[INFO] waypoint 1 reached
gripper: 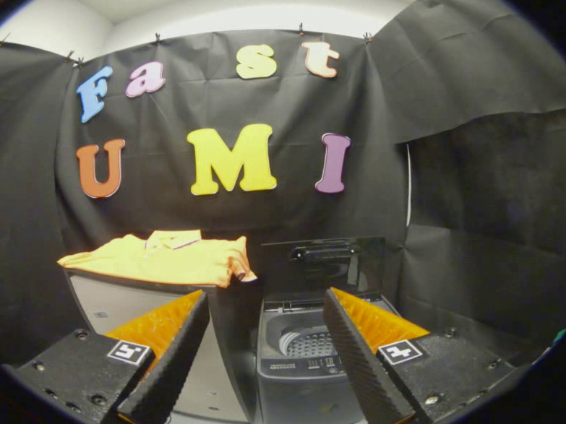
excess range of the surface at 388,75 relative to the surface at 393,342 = 77.0 centimeters
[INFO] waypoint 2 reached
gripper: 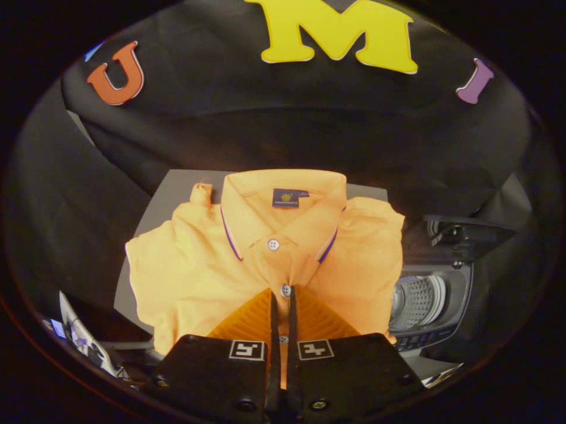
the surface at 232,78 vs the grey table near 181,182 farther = The surface at 232,78
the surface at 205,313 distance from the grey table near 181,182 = 21.9 centimeters
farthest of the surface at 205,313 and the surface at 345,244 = The surface at 345,244
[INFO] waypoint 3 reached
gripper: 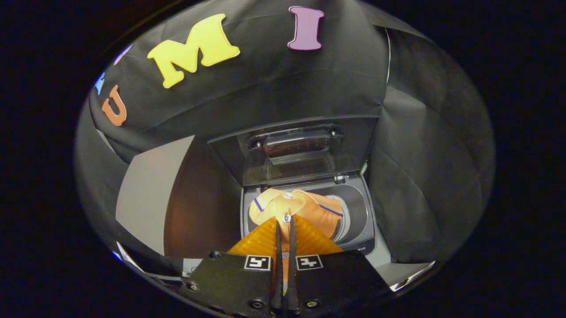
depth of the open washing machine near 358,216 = 35.5 centimeters
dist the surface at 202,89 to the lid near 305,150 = 50.7 centimeters
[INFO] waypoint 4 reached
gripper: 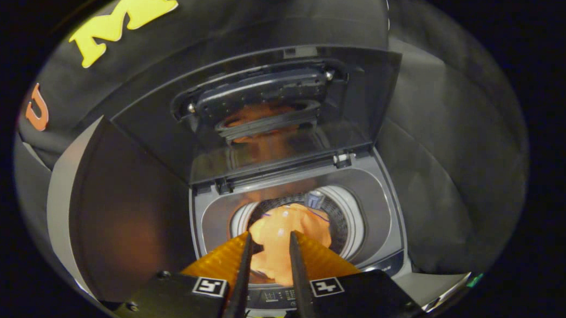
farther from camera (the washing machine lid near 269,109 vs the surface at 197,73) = The washing machine lid near 269,109
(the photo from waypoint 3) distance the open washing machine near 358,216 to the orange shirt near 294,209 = 32.7 centimeters
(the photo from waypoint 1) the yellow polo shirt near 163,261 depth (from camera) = 43.6 centimeters
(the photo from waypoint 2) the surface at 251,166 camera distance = 72.9 centimeters
